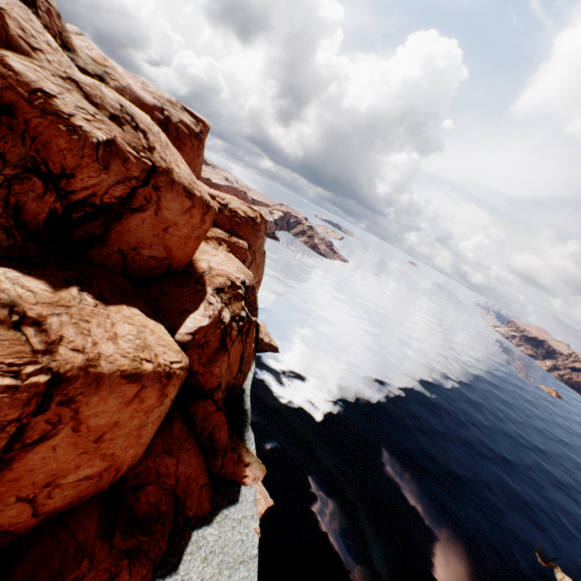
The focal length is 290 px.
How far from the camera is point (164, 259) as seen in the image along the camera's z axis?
86.6 feet

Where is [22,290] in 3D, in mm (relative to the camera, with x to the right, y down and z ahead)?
(-12474, -21, 13508)

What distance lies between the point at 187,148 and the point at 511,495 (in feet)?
226

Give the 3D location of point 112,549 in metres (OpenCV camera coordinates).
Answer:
(-10.47, 15.21, 17.05)

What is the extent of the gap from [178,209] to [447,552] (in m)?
46.0

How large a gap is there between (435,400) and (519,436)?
24434 millimetres

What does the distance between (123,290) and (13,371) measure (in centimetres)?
859

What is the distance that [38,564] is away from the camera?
51.3 feet

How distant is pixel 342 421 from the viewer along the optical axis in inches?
1716

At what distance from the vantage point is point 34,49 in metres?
17.3

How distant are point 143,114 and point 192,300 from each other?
15581 mm

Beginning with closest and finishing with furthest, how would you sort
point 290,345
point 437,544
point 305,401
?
point 437,544
point 305,401
point 290,345

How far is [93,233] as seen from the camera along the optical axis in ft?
71.2

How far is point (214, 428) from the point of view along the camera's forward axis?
27297 millimetres

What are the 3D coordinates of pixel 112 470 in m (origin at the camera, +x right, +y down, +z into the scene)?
(-10.99, 11.10, 17.89)

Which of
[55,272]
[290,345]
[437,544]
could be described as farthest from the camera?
[290,345]

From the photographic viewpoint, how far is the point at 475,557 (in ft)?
110

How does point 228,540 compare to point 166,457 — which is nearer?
point 166,457

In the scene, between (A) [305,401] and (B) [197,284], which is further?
(A) [305,401]

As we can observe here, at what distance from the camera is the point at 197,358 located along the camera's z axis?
81.6 ft

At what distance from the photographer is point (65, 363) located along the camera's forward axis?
45.2ft

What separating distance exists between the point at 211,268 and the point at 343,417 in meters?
30.7

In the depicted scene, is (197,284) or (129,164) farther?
(197,284)
